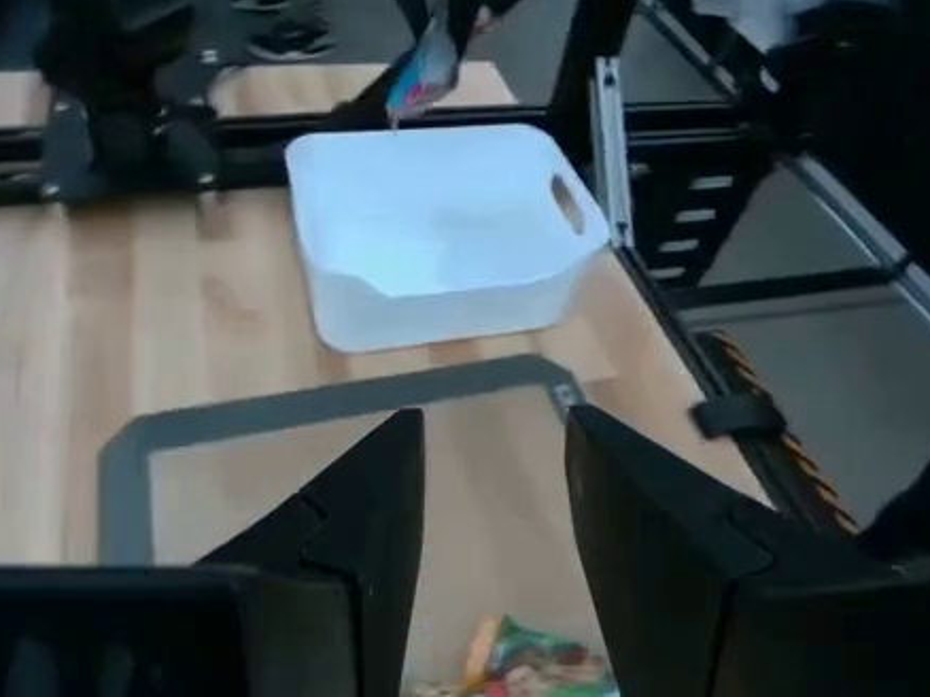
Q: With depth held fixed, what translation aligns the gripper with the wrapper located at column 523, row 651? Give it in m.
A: 0.030 m to the right and 0.203 m down
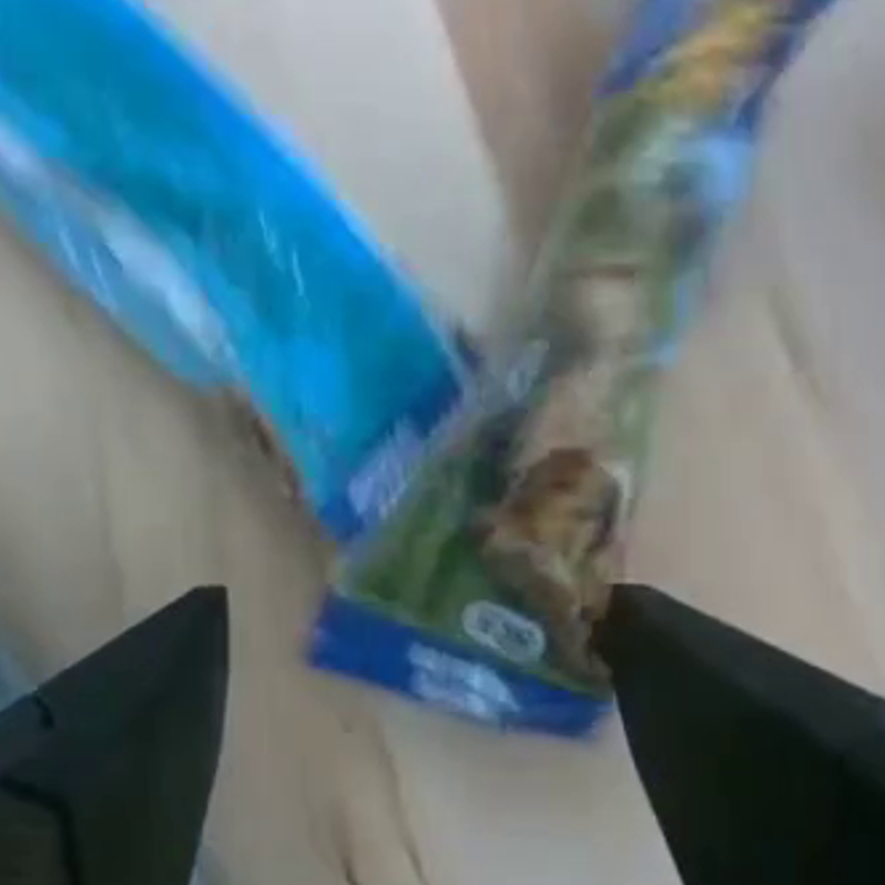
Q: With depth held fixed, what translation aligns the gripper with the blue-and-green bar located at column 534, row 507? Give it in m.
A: 0.013 m to the right and 0.014 m up
